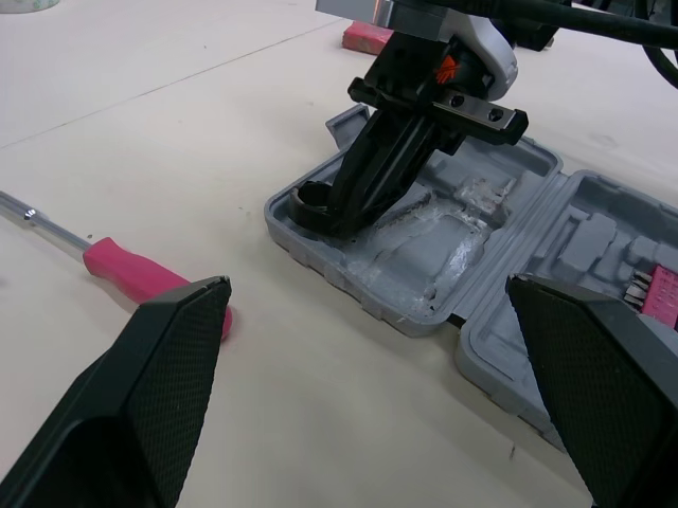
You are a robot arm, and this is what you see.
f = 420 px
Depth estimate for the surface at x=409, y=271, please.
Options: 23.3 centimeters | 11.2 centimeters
23.3 centimeters
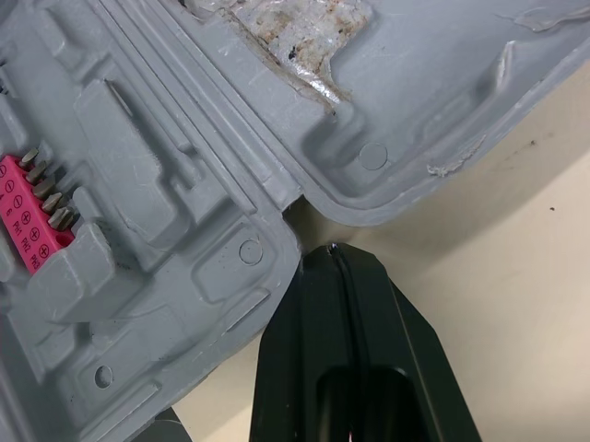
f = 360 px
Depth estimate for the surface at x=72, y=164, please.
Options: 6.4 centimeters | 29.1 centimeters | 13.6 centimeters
13.6 centimeters
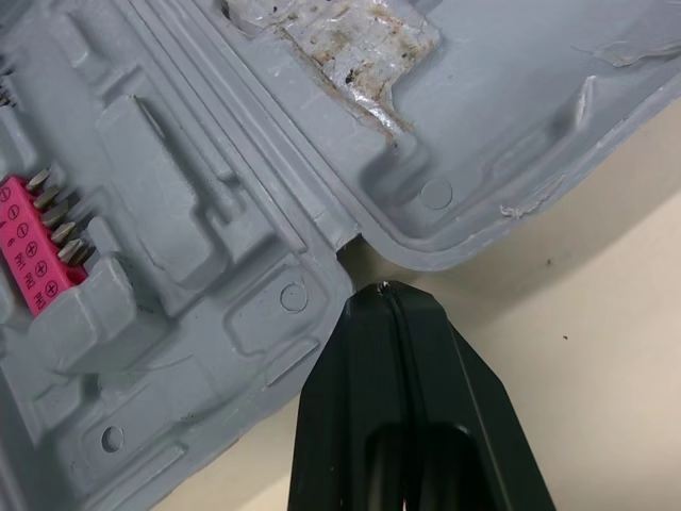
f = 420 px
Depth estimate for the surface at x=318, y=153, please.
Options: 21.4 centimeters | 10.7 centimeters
10.7 centimeters
